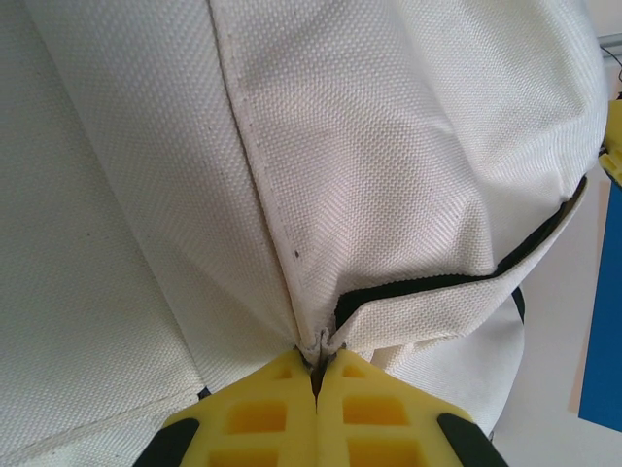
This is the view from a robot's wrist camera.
### Which is closest to the camera between the point at (373,80) and the point at (588,360)?
The point at (373,80).

### How far from the point at (445,417) is the point at (509,412)?
79.4 cm.

### Check: the point at (358,47) nearer than 4 cm to camera?
No.

